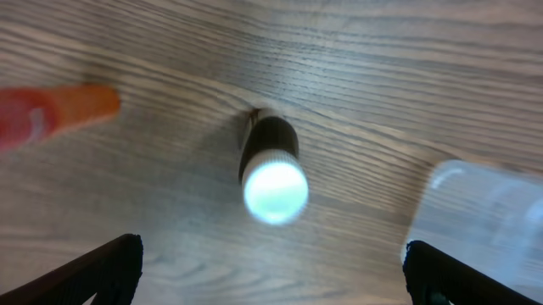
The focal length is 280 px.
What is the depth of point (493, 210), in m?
0.263
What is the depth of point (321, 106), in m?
0.223
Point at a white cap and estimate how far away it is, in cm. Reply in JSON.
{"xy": [274, 181], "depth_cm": 11.9}
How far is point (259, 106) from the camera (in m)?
0.219
